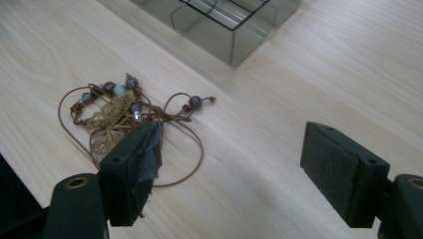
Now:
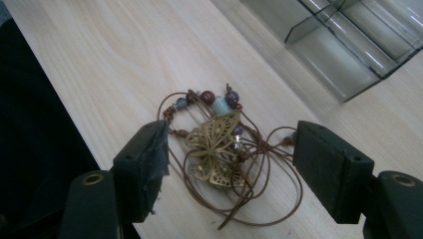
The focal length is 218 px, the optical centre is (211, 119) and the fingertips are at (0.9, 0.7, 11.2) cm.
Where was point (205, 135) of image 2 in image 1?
[105, 117]
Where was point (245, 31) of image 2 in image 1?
[145, 29]
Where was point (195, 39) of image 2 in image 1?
[100, 45]
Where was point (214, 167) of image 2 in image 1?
[115, 141]
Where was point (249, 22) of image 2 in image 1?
[148, 22]
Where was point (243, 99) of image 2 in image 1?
[145, 82]
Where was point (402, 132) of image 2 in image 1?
[291, 80]
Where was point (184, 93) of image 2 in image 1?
[84, 87]
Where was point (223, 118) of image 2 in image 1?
[119, 99]
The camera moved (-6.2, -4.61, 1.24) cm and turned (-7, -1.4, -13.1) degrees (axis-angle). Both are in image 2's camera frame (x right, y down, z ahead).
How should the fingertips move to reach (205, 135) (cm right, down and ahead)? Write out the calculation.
In image 1: (105, 117)
Lens distortion: small
With the camera's turn undone = (105, 117) rotated by (7, 1.4, 13.1) degrees = (116, 67)
Disparity in x = 116 − 205 = -89 px
Pixels from centre = 116 − 211 = -95 px
Depth = (focal length × move right − pixels from centre × move ahead) ÷ disparity = (218 × (-6.2) − (-95) × 1.24) ÷ (-89) = (-1351.6 − (-117.8)) ÷ (-89) = -1233.8 ÷ (-89) = 13.9 cm
Right of the camera = (x − centre x) × depth ÷ focal length = (205 − 211) × 13.9 ÷ 218 = -0.4 cm
Down from the camera = (y − centre y) × depth ÷ focal length = (135 − 119) × 13.9 ÷ 218 = 1.0 cm
From the fingertips = (right, down, depth) − fingertips = (-0.4, 1.0, 13.9) − (0.9, 0.7, 11.2) = (-1.3, 0.3, 2.7) cm
If I closed now, would that point be between the fingertips? no
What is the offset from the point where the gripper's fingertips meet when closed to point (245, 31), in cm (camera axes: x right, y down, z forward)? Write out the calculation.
In image 1: (145, 29)
Lens distortion: small
With the camera's turn undone = (145, 29) rotated by (7, 1.4, 13.1) degrees = (173, -16)
Disparity in x = 173 − 245 = -72 px
Pixels from centre = 173 − 211 = -38 px
Depth = (focal length × move right − pixels from centre × move ahead) ÷ disparity = (218 × (-6.2) − (-38) × 1.24) ÷ (-72) = (-1351.6 − (-47.12)) ÷ (-72) = -1304.48 ÷ (-72) = 18.1 cm
Right of the camera = (x − centre x) × depth ÷ focal length = (245 − 211) × 18.1 ÷ 218 = 2.8 cm
Down from the camera = (y − centre y) × depth ÷ focal length = (31 − 119) × 18.1 ÷ 218 = -7.3 cm
From the fingertips = (right, down, depth) − fingertips = (2.8, -7.3, 18.1) − (0.9, 0.7, 11.2) = (1.9, -8.0, 6.9) cm
If I closed now, would that point be between the fingertips? no
